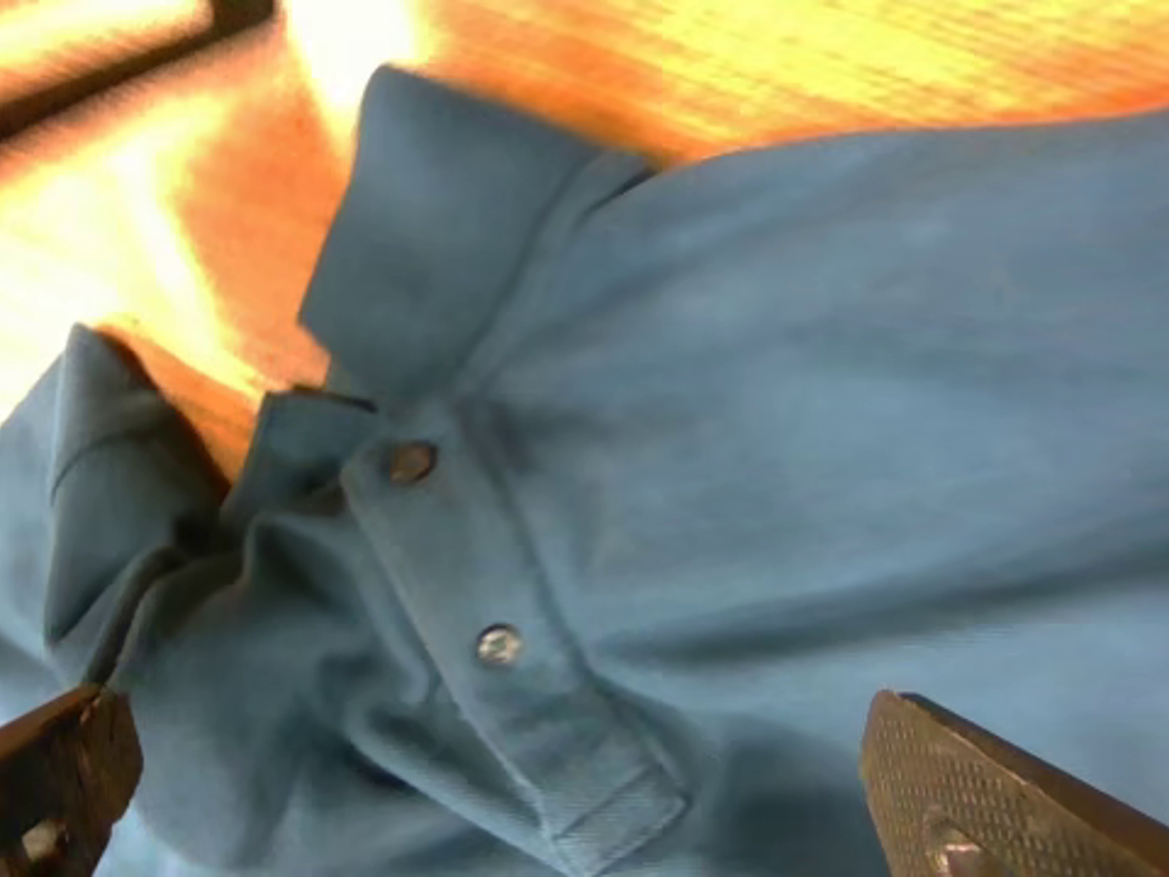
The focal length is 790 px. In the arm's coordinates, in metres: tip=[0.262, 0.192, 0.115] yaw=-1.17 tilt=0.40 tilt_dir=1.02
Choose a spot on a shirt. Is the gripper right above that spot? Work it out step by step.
Shirt: pixel (790, 429)
Where the gripper would land: (610, 520)
Gap right in the picture ≈ 0.045 m
Gap up in the picture ≈ 0.025 m
Picture right, in the arm's axes = (cos(yaw), sin(yaw)) = (cos(-1.17), sin(-1.17)) = (0.390, -0.921)
Picture up, in the arm's axes = (-sin(yaw), cos(yaw)) = (0.921, 0.390)
Move = gap right * picture right + gap up * picture up = 0.045 * (0.390, -0.921) + 0.025 * (0.921, 0.390) = (0.041, -0.032) m
New position = tip + move = (0.262, 0.192) + (0.041, -0.032) = (0.303, 0.160) m
Length of the move = sqrt(0.041^2 + (-0.032)^2) = 0.052 m
Lined up (within 0.02 m)? 0.052 >= 0.02, so no
